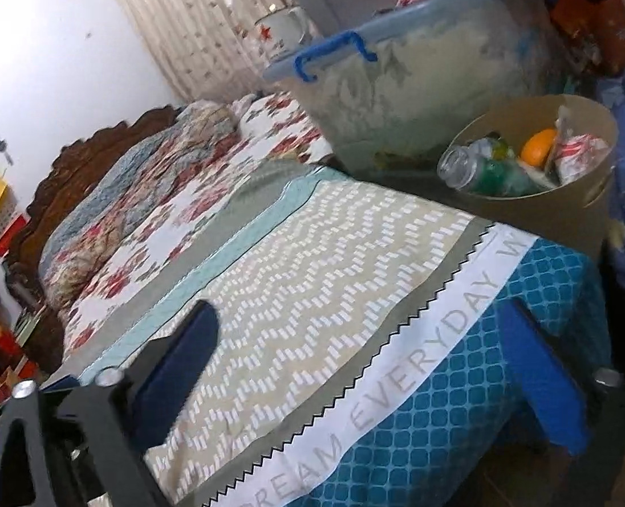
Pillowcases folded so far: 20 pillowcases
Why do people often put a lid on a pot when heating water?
A lid traps heat and steam, so the water boils faster.

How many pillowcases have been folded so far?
20 pillowcases

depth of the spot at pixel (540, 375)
approximately 8.0 centimeters

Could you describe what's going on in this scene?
A gripper with dark blue pads reaches toward a bed with a carved wooden headboard and layers of patterned fabric. Behind the bed cover are a large clear plastic tub and a round bin holding a bottle and other items. A patterned curtain hangs by a white wall at the back.

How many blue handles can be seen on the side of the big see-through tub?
One

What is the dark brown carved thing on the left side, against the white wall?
A wooden headboard

